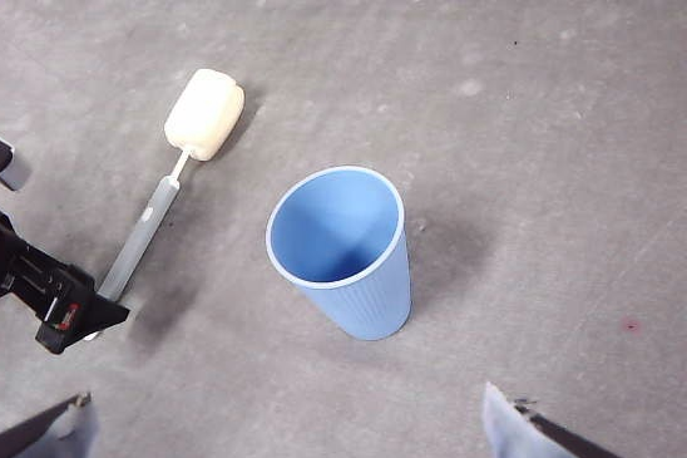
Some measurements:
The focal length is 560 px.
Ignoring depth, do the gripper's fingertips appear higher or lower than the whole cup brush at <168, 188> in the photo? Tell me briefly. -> The gripper's fingertips are lower in the photo.
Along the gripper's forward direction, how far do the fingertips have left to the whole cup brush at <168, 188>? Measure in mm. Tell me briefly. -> 411 millimeters or so.
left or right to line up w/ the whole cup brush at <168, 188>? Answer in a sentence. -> It's left for the whole cup brush at <168, 188>.
